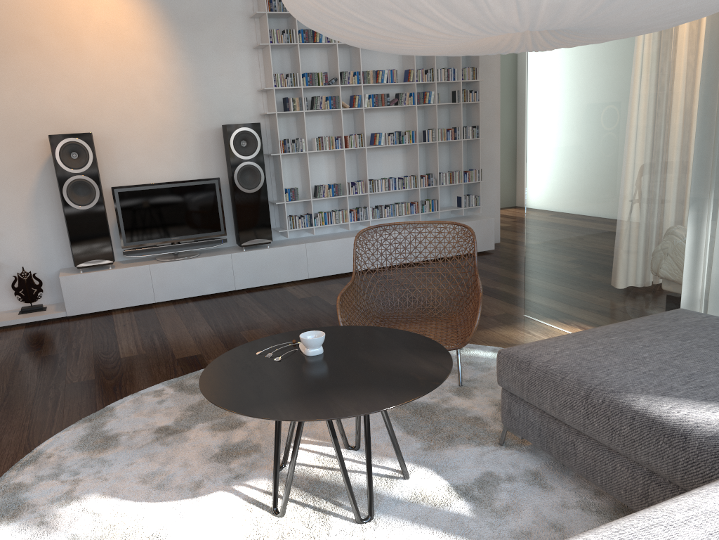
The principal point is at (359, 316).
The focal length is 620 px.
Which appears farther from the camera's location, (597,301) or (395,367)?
(597,301)

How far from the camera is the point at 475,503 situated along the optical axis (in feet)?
6.78

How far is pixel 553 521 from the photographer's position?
1950 millimetres

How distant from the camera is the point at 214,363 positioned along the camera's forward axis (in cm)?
218

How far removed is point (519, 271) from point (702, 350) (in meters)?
3.20

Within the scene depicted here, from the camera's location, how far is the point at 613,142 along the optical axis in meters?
3.12

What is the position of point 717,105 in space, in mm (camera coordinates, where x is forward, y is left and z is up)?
(2579, -1489, 878)

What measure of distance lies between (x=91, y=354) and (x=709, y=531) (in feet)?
11.6

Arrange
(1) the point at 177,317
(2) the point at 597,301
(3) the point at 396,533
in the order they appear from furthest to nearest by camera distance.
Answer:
(1) the point at 177,317 > (2) the point at 597,301 > (3) the point at 396,533

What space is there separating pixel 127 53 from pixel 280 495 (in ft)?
13.0

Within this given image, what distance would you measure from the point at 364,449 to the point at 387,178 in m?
3.62

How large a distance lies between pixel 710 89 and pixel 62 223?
439cm

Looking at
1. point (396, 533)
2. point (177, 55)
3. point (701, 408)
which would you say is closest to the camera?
point (701, 408)

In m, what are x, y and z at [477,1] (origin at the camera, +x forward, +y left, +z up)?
(1.42, -0.27, 0.72)

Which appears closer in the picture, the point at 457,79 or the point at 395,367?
the point at 395,367

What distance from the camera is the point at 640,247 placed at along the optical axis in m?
3.08

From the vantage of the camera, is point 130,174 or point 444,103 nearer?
point 130,174

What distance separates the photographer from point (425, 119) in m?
5.81

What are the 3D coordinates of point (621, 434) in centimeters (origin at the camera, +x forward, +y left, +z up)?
(181, -76, -34)

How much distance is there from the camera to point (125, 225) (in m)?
4.83

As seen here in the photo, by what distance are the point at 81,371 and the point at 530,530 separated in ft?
8.89

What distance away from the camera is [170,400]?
306 cm

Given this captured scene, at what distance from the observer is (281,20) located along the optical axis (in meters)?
5.11
